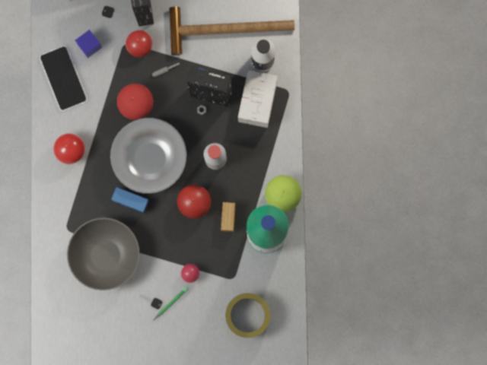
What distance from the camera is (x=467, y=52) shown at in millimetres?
3968

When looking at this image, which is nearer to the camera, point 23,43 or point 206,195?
point 206,195

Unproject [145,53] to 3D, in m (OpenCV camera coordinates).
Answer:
(-0.224, -0.295, 2.976)

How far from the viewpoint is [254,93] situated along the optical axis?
115.66 inches

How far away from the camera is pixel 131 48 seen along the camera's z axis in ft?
9.726

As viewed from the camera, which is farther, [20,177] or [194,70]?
[20,177]

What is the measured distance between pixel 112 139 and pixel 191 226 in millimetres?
272

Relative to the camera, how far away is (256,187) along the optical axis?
9.757 ft

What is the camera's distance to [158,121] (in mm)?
2944

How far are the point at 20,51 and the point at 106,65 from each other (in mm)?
1041

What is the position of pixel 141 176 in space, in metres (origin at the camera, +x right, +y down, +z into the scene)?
(-0.232, -0.013, 2.973)

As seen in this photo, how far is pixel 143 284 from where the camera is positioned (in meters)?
2.949

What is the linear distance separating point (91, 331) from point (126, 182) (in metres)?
0.344

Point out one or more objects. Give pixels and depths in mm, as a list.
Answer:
- box [257, 99]: 2936 mm
- block [227, 217]: 2928 mm

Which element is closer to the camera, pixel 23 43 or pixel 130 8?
pixel 130 8

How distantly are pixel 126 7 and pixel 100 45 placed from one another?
114 millimetres

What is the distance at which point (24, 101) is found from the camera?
395.9cm

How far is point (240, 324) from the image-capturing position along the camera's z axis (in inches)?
115.63
